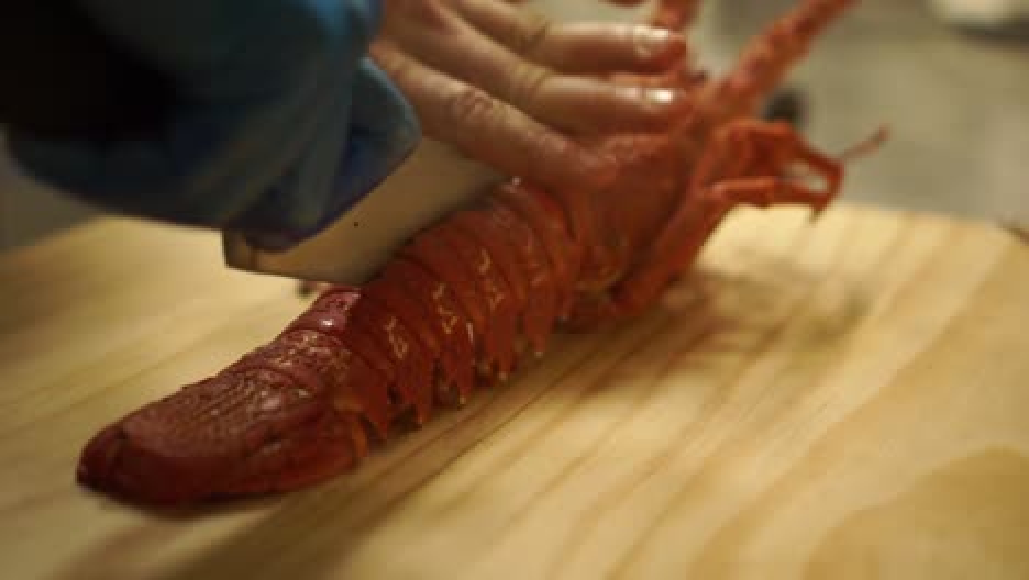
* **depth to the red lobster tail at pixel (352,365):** 52 centimeters.
